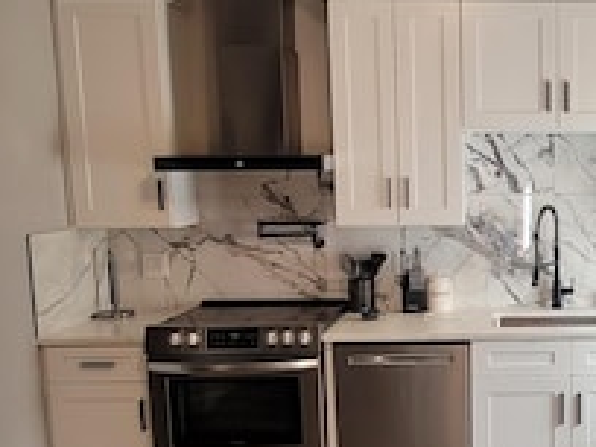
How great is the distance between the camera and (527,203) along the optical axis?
3958mm

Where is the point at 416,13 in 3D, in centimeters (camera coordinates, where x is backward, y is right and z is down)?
(-371, 57, -98)

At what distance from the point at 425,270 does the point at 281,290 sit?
76 centimetres

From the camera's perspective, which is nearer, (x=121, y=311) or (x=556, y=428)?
(x=556, y=428)

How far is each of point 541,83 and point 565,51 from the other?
19cm

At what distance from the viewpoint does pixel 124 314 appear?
4381 mm

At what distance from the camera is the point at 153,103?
4073 millimetres

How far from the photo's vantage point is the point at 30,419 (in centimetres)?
391

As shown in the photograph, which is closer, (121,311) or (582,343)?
(582,343)

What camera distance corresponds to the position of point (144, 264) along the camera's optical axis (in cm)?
446

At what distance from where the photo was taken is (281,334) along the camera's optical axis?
3.68m

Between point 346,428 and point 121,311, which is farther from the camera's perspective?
point 121,311

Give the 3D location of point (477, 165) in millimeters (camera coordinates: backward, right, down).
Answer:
(-4043, 944, -309)

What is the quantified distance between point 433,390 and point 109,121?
6.51 ft

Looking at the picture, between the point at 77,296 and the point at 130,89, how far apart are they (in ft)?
3.41

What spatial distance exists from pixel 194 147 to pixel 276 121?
1.67 feet

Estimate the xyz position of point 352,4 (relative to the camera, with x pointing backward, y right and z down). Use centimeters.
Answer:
(-377, 28, -101)

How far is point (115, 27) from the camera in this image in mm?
4100

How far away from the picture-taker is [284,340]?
3.68 meters

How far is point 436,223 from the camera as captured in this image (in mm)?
3809

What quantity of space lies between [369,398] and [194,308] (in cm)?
115
